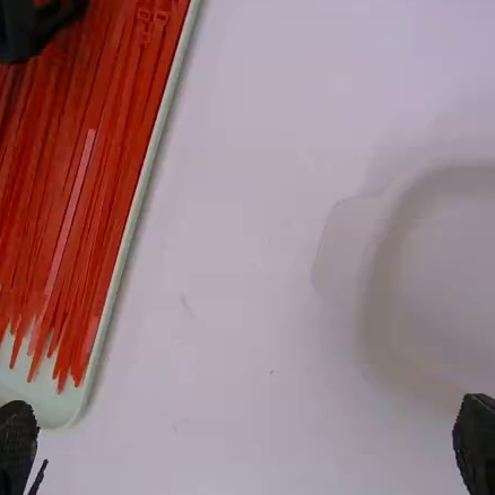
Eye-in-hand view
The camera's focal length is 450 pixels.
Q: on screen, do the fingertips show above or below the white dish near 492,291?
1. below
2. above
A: 1
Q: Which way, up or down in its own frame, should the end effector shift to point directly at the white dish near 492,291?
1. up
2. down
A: 2
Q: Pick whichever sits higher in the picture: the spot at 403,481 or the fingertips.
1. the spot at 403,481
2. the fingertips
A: 2
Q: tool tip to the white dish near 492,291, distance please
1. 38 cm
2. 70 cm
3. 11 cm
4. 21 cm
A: 4
